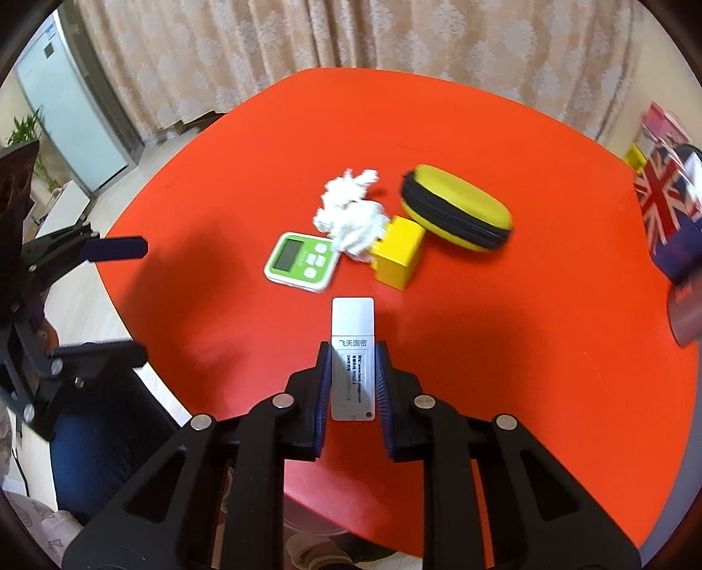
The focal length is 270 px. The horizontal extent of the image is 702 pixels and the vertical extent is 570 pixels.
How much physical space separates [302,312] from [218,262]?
3.47 inches

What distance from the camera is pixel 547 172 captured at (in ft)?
0.703

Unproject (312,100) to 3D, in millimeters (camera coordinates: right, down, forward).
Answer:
(-56, -266, 322)

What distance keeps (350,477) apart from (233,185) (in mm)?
270

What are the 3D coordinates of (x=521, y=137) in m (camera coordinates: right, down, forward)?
(0.208, -0.178, 0.245)

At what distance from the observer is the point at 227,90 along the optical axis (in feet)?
3.336

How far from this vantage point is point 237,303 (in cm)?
17.9

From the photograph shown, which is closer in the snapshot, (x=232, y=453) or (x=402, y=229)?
(x=232, y=453)

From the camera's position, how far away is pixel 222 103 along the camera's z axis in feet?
3.557

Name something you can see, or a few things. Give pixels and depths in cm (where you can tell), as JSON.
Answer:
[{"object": "white USB stick", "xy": [352, 350], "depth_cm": 11.8}, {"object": "yellow zip case", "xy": [456, 215], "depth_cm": 13.5}, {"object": "Union Jack tissue box", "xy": [667, 206]}, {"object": "red table", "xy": [526, 350], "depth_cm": 14.1}, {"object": "yellow block", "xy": [398, 258], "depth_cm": 14.7}, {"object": "green timer", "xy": [302, 262], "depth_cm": 18.1}]

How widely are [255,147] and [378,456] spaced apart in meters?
0.321

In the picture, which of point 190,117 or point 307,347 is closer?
point 307,347

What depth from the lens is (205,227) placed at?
0.722 ft

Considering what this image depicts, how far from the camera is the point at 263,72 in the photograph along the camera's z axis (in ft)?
2.950

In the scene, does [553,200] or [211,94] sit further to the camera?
[211,94]

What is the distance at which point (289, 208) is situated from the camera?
0.216 metres

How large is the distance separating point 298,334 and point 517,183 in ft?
0.766

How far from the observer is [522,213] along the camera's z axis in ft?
0.628
